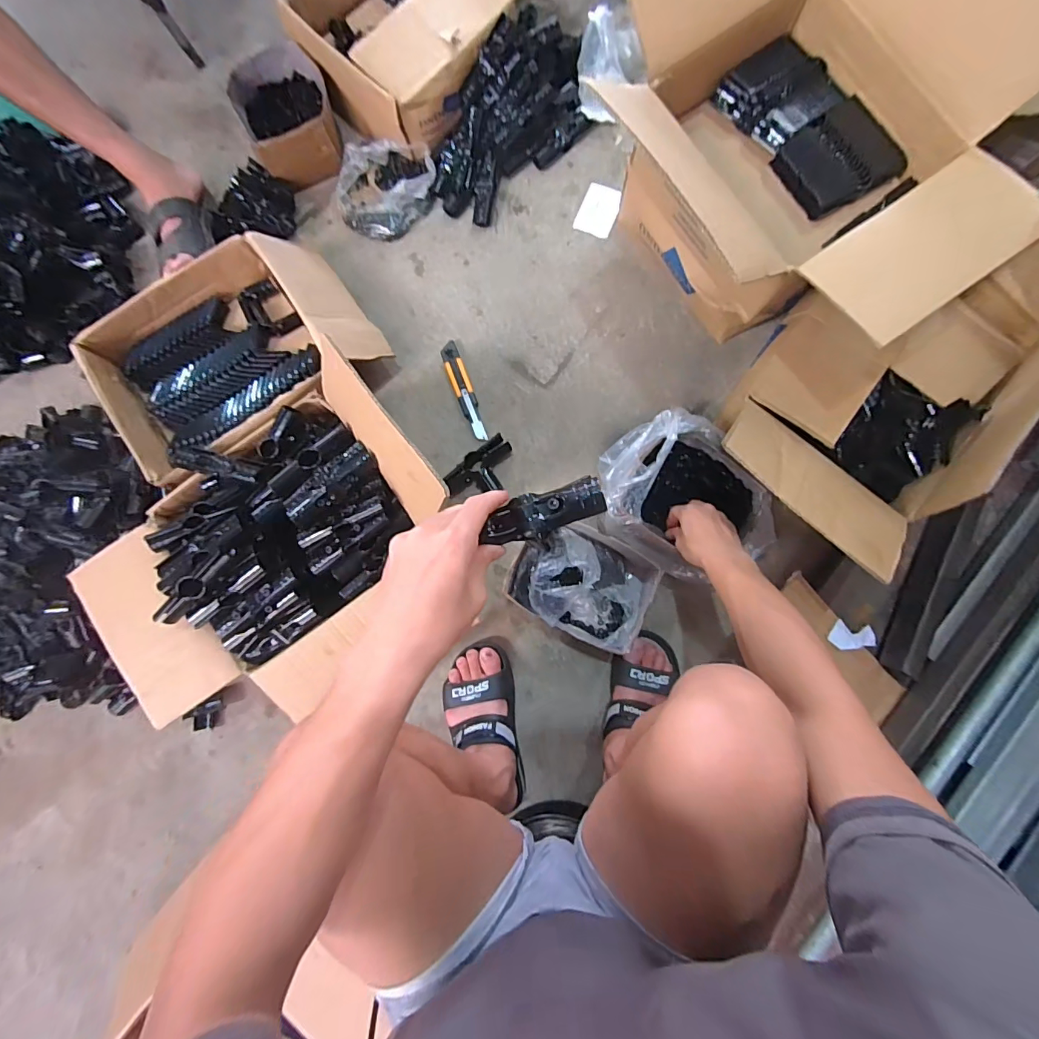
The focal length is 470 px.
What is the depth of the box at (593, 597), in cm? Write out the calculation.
Opposite edges: (517, 556), (642, 626)
Physical size across the line of sight ≈ 22.2 cm
Apparent size = √((642 − 517)² + (626 − 556)²) = 143 px
Depth = focal length × physical size / apparent size = 470 × 22.2 / 143 = 73.0 cm
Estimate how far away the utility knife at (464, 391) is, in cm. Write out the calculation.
Opposite edges: (446, 343), (483, 441)
Physical size across the line of sight ≈ 18.6 cm
Apparent size = √((483 − 446)² + (441 − 343)²) = 105 px
Depth = focal length × physical size / apparent size = 470 × 18.6 / 105 = 83.3 cm
